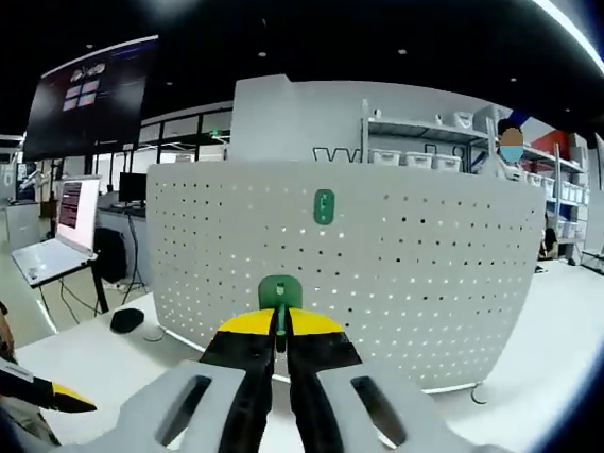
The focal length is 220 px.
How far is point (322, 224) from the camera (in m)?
0.279
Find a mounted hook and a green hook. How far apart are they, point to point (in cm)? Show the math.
Mounted hook: pixel (323, 207), depth ~ 27.6 cm
Green hook: pixel (278, 292), depth ~ 12.1 cm
Offset in the image plane ~ 7.2 cm
Depth offset = 27.6 - 12.1 = 15.5 cm
Straight-line distance = sqrt(offset in the image plane**2 + depth offset**2) = sqrt(7.2**2 + 15.5**2) = 17.1 cm
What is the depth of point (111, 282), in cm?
180.7
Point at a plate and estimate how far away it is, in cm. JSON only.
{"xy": [402, 262], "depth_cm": 24.4}
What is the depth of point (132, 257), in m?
2.020
